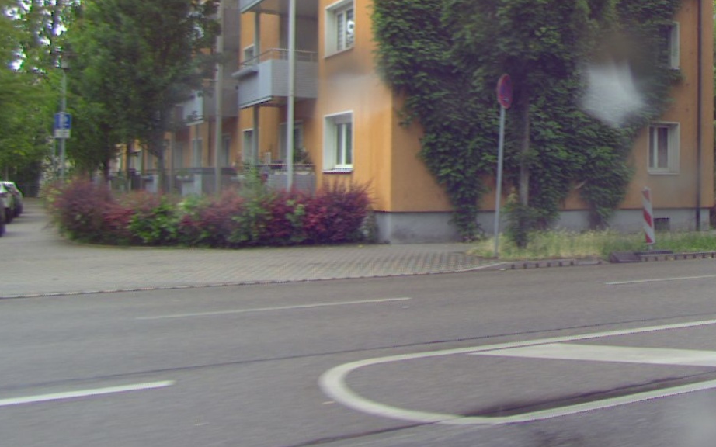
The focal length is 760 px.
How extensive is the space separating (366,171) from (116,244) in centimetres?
530

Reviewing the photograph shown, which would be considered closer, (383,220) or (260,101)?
(383,220)

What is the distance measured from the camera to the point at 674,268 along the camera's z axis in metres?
11.6

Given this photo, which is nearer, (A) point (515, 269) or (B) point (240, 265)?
(A) point (515, 269)

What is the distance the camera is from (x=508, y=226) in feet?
47.7

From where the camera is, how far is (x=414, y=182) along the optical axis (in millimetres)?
17020

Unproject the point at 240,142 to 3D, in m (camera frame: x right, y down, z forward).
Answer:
(-3.97, -2.73, 27.44)

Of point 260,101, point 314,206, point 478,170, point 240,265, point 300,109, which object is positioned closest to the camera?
point 240,265

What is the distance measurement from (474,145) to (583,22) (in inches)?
168

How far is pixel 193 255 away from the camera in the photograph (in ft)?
47.1

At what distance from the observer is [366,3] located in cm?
1673

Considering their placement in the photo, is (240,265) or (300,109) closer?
(240,265)

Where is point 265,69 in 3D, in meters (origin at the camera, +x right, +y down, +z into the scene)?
(-2.37, -3.89, 20.51)

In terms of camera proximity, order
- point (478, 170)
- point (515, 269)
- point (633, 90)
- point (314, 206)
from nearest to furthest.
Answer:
point (515, 269)
point (314, 206)
point (478, 170)
point (633, 90)

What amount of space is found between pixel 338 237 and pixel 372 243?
91cm

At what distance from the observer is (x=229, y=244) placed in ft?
54.0

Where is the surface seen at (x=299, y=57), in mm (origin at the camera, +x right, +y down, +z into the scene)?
(-1767, -4928, 23963)

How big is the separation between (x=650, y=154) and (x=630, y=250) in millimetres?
6758

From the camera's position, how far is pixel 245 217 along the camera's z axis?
16.2 meters

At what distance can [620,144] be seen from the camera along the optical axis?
19.2m

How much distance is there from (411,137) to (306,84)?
484cm

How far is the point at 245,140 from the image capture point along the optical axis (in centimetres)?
2751

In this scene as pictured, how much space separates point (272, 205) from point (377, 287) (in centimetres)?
639
